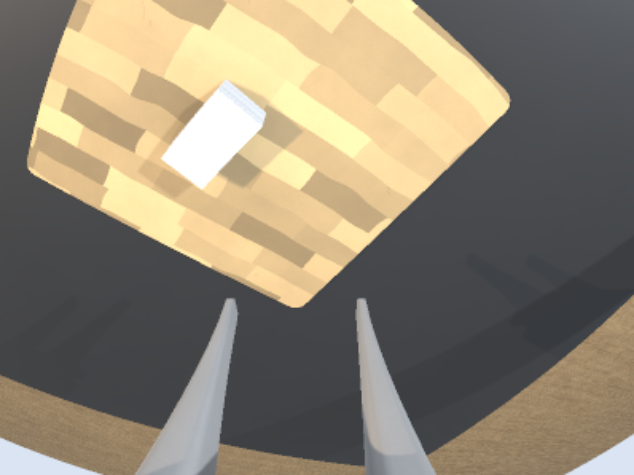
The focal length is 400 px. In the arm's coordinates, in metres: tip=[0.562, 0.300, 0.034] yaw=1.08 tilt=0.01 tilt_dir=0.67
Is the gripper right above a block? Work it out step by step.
Block: at (214, 134)
Spot straight below the gripper: (304, 149)
Error right in the picture ≈ -0.050 m
Error up in the picture ≈ 0.022 m
Picture right, in the arm's axes = (cos(yaw), sin(yaw)) = (cos(1.08), sin(1.08)) = (0.471, 0.882)
Picture up, in the arm's axes = (-sin(yaw), cos(yaw)) = (-0.882, 0.471)
Move = error right · picture right + error up · picture up = -0.050 · (0.471, 0.882) + 0.022 · (-0.882, 0.471) = (-0.043, -0.034) m
Target = tip + move = (0.562, 0.300) + (-0.043, -0.034) = (0.519, 0.266) m
Length of the move = √((-0.043)² + (-0.034)²) = 0.055 m
Lined up (within 0.02 m)? 0.055 ≥ 0.02, so no
